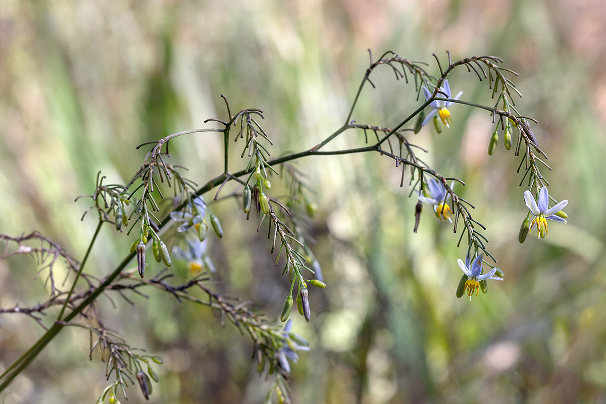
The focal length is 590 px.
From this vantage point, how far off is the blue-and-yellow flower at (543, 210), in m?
0.169m
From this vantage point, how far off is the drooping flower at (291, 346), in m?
0.198m
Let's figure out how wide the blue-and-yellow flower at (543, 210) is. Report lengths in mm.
13mm
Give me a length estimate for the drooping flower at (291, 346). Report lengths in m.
0.018m
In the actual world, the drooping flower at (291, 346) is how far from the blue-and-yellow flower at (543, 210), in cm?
9.0cm
